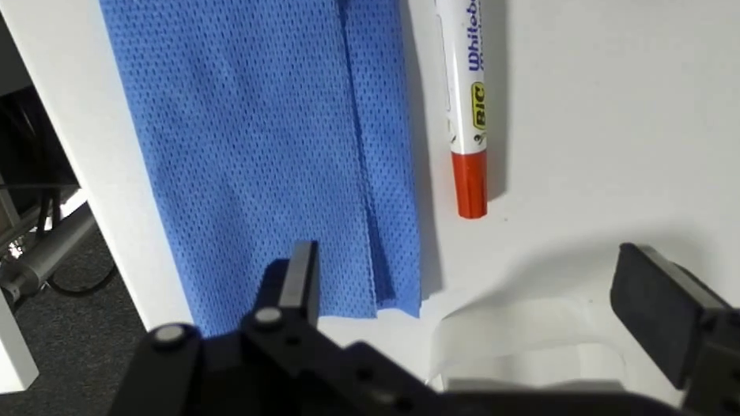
> Compute the depth of the folded blue cloth at (247,124) in camera coordinates. Reply in plain English.
It's about 284 millimeters away.
> How far away from the viewer does the white marker at (460,45) sit? Reply in plain English.
Approximately 256 millimeters.
> Work out which of the spot at pixel (28,30) and the spot at pixel (28,204) is closer to the camera. Reply in plain English.
Looks like the spot at pixel (28,30).
> Which is nearest the camera out of the spot at pixel (253,1) and the spot at pixel (405,269)? Reply in plain English.
The nearer one is the spot at pixel (253,1).
> What's the z-distance of the spot at pixel (414,182) from the camera? Reply in plain English.
Somewhere near 296 millimeters.
> Where along the depth axis is the spot at pixel (394,383), counting from the camera? Reply in plain English.
That's 92 millimeters.
> At what distance from the camera does the spot at pixel (522,155) appear? Reply in plain English.
I'd say 300 millimeters.
